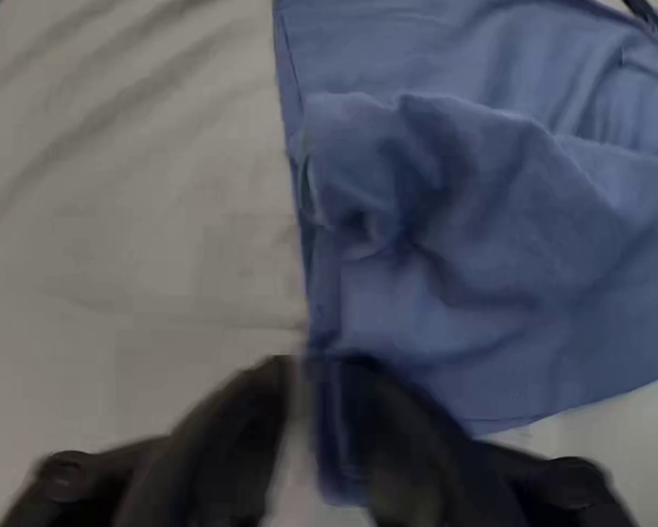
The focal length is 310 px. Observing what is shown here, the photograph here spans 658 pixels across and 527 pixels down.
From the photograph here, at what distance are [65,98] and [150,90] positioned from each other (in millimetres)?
66

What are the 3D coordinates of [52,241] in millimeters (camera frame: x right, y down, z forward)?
(-135, -6, 111)

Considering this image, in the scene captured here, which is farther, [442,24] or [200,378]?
[442,24]

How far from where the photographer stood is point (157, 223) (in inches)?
4.41

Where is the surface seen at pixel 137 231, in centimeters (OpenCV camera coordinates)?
(-8.0, -1.1, 11.2)

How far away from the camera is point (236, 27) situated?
4.90 inches

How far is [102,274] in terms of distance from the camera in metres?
0.111

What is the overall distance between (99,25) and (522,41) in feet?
0.930

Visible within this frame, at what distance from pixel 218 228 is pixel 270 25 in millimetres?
112

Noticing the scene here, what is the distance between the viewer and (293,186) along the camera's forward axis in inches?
4.61

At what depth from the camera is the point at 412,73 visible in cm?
12.6

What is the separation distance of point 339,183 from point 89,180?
0.383 feet

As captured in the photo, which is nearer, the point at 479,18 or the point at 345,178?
the point at 345,178

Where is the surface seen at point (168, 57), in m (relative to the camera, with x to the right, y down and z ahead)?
(-0.083, -0.102, 0.119)

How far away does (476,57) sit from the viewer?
128 mm

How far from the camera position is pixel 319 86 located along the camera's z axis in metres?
0.123

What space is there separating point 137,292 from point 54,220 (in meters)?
0.066

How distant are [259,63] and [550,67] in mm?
173

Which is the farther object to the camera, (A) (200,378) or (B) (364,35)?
(B) (364,35)

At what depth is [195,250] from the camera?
0.368 ft

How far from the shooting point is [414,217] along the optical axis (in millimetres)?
110
